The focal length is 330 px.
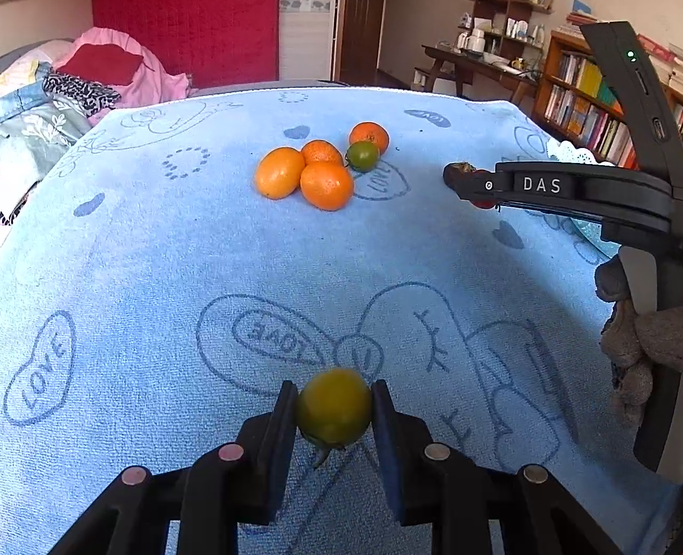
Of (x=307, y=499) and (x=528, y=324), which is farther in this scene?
(x=528, y=324)

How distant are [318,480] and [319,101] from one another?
0.48 m

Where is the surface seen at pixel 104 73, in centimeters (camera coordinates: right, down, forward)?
(-112.3, -102.7, 104.2)

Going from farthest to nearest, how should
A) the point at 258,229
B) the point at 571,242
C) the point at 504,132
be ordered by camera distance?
the point at 504,132
the point at 571,242
the point at 258,229

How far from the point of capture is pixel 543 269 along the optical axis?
23.5cm

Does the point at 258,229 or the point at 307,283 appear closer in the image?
the point at 307,283

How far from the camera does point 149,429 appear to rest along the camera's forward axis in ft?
0.41

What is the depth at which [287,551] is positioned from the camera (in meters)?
0.10

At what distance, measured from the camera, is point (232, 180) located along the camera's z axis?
0.882ft

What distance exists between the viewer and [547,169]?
0.11 m

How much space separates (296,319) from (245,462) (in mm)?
114

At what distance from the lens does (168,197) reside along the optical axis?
247mm

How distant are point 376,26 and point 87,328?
19.293 ft

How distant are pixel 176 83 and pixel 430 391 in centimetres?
219.7

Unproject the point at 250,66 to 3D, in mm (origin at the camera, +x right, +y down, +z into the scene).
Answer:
(-804, -1940, 2453)

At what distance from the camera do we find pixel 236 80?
98.55 inches

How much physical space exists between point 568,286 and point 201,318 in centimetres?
27.3

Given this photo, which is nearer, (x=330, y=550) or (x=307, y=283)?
(x=330, y=550)

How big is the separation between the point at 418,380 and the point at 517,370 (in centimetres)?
6.6

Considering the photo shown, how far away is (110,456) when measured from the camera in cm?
10.9

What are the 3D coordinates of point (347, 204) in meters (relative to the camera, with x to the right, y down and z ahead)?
(0.005, -0.059, 0.260)

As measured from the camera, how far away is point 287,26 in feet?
8.16

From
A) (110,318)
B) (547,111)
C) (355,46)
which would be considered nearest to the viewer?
(110,318)
